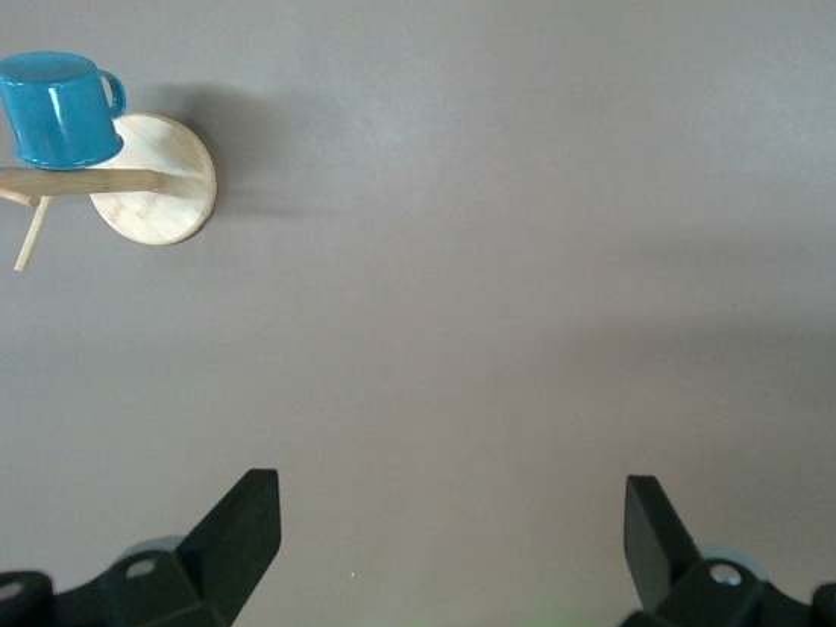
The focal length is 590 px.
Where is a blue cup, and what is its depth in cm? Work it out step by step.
Pixel: (62, 113)
Edge pixels: (62, 53), (62, 169)
Size in the image = 169 − 53 = 116 px
True size ≈ 9.1 cm
Distance = focal length × true size ÷ size in the image = 590 × 9.1 ÷ 116 = 46.3 cm
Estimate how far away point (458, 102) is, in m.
0.567
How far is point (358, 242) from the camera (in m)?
0.598
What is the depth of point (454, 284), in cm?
60.1
